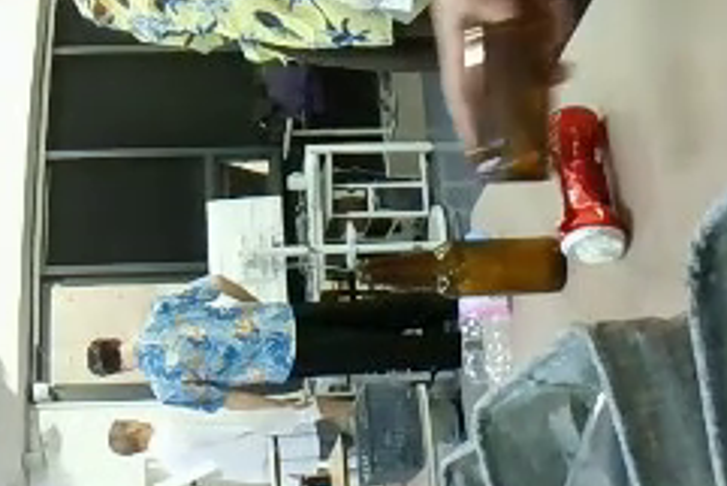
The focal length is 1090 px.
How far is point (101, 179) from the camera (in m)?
5.531
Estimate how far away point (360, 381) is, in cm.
483.2
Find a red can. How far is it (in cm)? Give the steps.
Position in the image: (595, 233)
Edges: (582, 108), (596, 261)
Size in the image = sqrt((596 - 582)^2 + (261 - 108)^2) = 154 px
True size ≈ 12.6 cm
Distance from the camera = focal length * true size / size in the image = 1090 * 12.6 / 154 = 89.2 cm
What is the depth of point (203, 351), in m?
4.564
